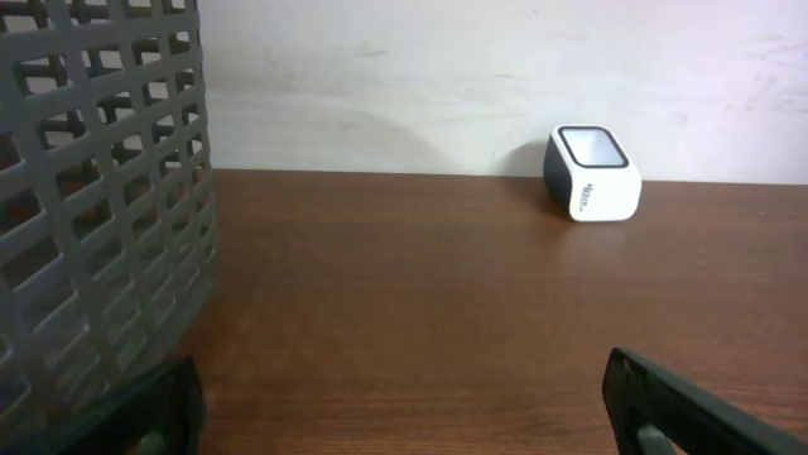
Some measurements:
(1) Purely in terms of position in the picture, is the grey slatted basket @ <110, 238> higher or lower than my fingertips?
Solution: Higher.
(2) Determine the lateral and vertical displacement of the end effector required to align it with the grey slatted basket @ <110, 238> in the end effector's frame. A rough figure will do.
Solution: Left by 155 mm, down by 27 mm.
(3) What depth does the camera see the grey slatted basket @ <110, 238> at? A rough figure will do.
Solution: 214 mm.
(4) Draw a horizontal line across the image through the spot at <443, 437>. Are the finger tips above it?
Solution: Yes.
